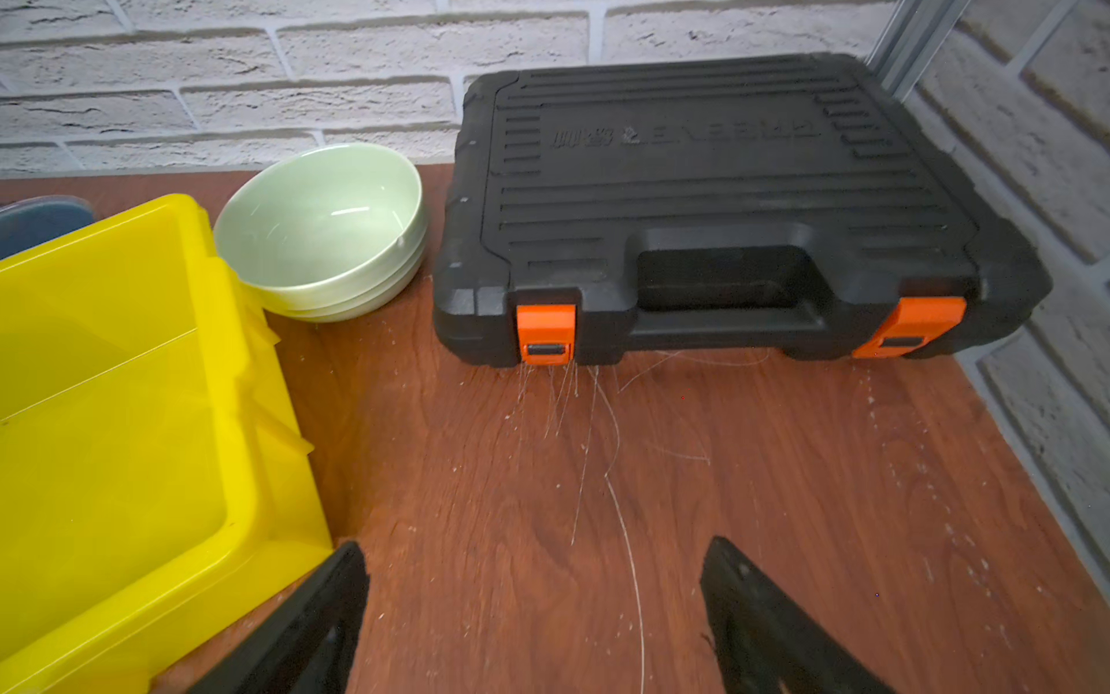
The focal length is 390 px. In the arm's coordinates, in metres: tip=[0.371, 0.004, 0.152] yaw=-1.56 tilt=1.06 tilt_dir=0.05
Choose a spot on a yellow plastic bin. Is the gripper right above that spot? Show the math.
Yellow plastic bin: pixel (163, 516)
Going straight down, the gripper lands at: (547, 593)
Error right in the image ≈ -0.242 m
Error up in the image ≈ 0.042 m
Image right, in the arm's axes = (cos(yaw), sin(yaw)) = (cos(-1.56), sin(-1.56)) = (0.011, -1.000)
Image up, in the arm's axes = (-sin(yaw), cos(yaw)) = (1.000, 0.011)
Move = error right · image right + error up · image up = -0.242 · (0.011, -1.000) + 0.042 · (1.000, 0.011) = (0.039, 0.242) m
Target = tip + move = (0.371, 0.004) + (0.039, 0.242) = (0.410, 0.246) m
Distance to move = √(0.039² + 0.242²) = 0.245 m
Lined up (within 0.02 m)? 0.245 ≥ 0.02, so no
